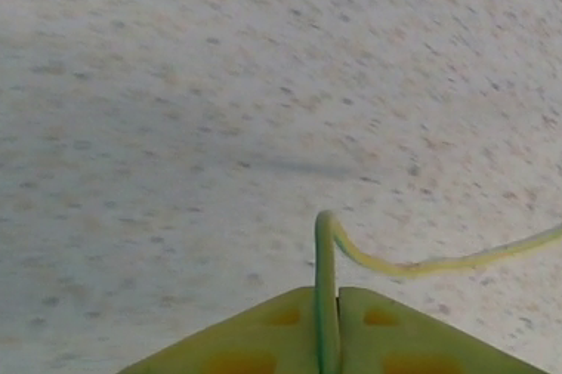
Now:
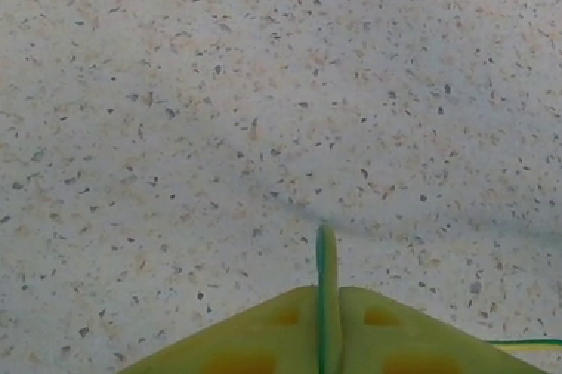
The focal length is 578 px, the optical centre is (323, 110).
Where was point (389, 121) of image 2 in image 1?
[300, 39]
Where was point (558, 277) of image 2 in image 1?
[484, 143]
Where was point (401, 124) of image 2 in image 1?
[312, 39]
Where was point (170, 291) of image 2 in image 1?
[129, 243]
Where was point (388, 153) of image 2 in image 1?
[305, 68]
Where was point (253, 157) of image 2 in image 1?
[177, 100]
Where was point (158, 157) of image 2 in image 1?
[83, 121]
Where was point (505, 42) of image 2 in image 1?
out of view
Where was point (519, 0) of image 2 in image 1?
out of view
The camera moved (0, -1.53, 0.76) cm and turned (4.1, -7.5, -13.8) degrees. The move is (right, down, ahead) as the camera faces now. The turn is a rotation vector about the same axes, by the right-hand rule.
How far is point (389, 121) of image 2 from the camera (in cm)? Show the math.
Match in image 1: (300, 39)
Lens distortion: small
With the camera's turn undone = (300, 39) rotated by (-4.1, 7.5, 13.8) degrees = (388, 86)
Shift in y = 86 − 121 = -35 px
Pixels from centre = 86 − 110 = -24 px
Depth = (focal length × move down − pixels from centre × move ahead) / shift = (578 × (-1.53) − (-24) × 0.76) / (-35) = (-884.34 − (-18.24)) / (-35) = -866.1 / (-35) = 24.7 cm
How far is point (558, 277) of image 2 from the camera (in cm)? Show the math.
Match in image 1: (484, 143)
Lens distortion: small
With the camera's turn undone = (484, 143) rotated by (-4.1, 7.5, 13.8) degrees = (552, 236)
Shift in y = 236 − 277 = -41 px
Pixels from centre = 236 − 110 = 126 px
Depth = (focal length × move down − pixels from centre × move ahead) / shift = (578 × (-1.53) − 126 × 0.76) / (-41) = (-884.34 − 95.76) / (-41) = -980.1 / (-41) = 23.9 cm
